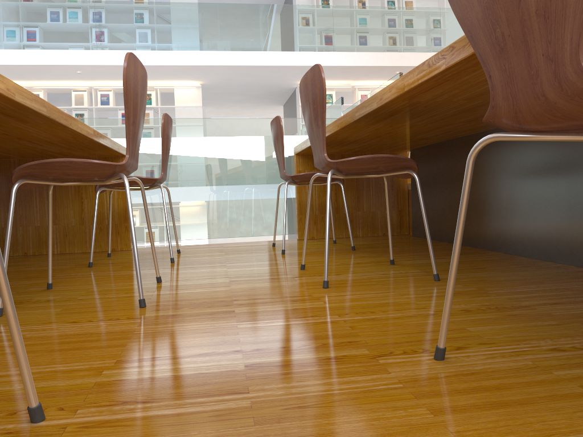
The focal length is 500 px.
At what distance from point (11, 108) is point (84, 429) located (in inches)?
43.6

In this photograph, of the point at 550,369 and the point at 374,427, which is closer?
the point at 374,427

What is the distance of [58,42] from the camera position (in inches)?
294

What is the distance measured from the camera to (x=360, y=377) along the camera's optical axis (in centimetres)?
78

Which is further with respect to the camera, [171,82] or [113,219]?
[171,82]

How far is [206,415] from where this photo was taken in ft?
2.17

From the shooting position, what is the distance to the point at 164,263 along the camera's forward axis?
2.29 m

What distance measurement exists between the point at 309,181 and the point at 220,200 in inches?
32.7

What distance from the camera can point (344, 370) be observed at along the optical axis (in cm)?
81

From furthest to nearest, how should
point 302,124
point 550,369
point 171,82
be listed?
point 171,82 > point 302,124 > point 550,369

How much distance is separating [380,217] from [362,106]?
1.68 meters

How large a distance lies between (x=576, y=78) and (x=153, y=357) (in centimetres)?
78

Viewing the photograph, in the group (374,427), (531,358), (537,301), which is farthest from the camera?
(537,301)

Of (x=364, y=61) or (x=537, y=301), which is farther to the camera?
(x=364, y=61)

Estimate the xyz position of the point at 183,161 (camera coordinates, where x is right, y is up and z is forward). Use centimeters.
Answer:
(-68, 36, 317)

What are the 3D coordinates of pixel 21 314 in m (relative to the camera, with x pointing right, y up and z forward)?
(-0.70, -0.25, 1.31)

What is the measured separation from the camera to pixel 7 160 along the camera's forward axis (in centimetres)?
287

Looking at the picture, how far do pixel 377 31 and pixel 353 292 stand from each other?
24.9ft

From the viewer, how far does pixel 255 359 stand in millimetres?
881

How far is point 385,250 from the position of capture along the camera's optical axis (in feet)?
8.20

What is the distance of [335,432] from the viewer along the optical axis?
60 cm

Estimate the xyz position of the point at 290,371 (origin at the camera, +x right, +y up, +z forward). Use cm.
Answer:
(0, -25, 82)

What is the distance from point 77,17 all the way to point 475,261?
7.44m
